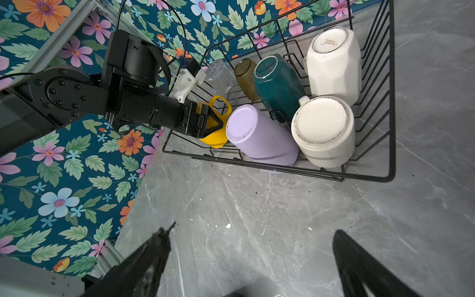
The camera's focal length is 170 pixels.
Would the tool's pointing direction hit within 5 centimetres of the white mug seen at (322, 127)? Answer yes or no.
no
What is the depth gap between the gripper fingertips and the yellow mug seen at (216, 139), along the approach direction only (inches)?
12.8 inches
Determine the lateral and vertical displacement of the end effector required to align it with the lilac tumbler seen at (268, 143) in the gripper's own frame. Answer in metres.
0.032 metres right, 0.027 metres down
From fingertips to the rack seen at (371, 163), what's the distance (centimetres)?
26.8 centimetres
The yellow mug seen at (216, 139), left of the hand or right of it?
left
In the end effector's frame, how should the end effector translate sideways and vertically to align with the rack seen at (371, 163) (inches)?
8.0 inches right, 2.4 inches down
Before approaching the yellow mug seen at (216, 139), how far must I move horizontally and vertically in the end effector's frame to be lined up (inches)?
3.0 inches left, 3.8 inches down
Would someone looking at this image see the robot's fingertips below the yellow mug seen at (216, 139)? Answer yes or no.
yes
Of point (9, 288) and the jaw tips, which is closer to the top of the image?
the jaw tips
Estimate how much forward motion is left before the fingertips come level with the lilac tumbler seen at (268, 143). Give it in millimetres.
164 millimetres
